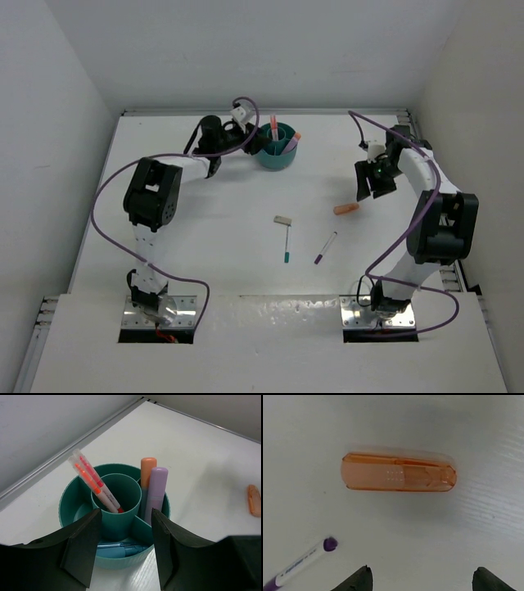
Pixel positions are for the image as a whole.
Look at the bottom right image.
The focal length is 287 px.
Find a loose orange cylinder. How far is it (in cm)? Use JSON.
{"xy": [398, 473], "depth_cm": 20.5}
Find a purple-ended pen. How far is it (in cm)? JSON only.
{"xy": [298, 566], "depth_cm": 28.1}
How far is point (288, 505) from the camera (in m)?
0.252
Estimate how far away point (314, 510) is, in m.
0.250
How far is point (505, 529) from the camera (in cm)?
22.8
